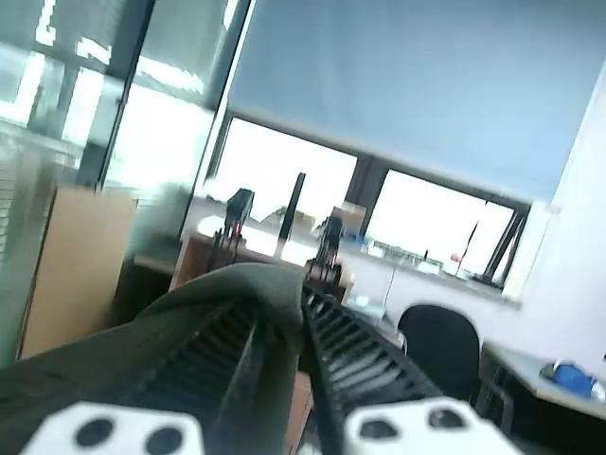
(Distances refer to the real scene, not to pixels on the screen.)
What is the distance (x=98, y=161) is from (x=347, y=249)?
1495mm

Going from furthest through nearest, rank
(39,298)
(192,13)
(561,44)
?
(561,44)
(192,13)
(39,298)

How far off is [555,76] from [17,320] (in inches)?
106.82

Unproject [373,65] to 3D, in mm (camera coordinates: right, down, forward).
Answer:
(348, -912, 2412)

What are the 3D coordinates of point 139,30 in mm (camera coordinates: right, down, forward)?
(-629, -719, 1566)

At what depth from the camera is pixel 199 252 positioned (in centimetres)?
192.5

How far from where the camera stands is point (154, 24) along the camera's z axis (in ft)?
5.365

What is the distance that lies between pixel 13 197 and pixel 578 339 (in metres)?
2.816

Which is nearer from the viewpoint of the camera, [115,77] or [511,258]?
[115,77]

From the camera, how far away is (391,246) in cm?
260.2

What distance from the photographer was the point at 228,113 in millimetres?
2531

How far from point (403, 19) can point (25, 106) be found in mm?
1941

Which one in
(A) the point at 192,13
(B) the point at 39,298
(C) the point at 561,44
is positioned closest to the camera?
(B) the point at 39,298

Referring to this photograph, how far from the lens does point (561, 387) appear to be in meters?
2.007

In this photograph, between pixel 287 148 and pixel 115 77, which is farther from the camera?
pixel 287 148

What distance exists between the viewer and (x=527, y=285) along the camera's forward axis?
2.499 metres

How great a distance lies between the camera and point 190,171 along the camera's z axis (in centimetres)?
238.4

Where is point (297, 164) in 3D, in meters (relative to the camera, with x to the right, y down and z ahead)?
(-0.087, -0.396, 2.662)

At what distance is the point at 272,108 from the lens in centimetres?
251.1

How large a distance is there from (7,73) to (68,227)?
23.34 inches

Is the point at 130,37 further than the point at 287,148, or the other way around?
the point at 287,148

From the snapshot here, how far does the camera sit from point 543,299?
2496 mm

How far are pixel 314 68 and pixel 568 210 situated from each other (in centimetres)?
165.6
